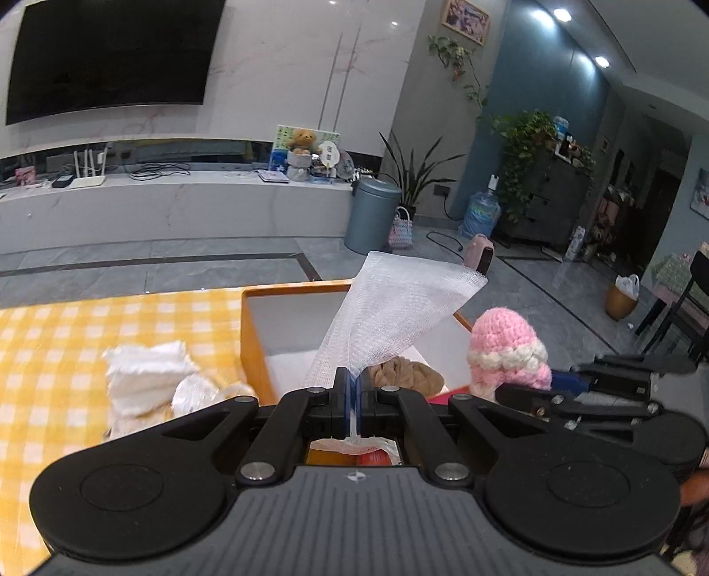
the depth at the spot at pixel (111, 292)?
Around 41.1 in.
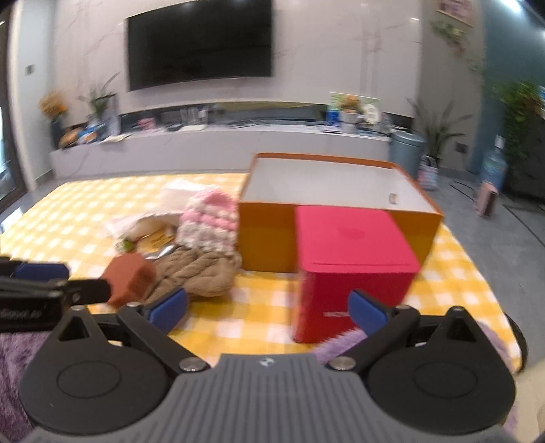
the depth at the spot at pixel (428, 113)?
Around 64.1 in.
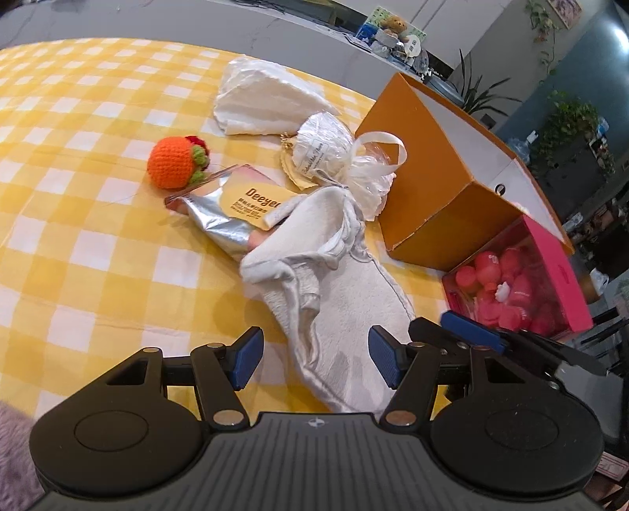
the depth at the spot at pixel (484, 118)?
Around 72.3 in.
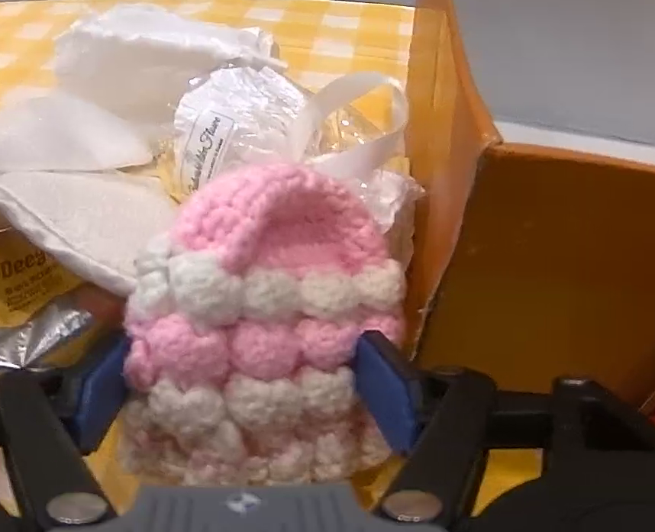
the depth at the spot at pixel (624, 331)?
Around 5.9 in.
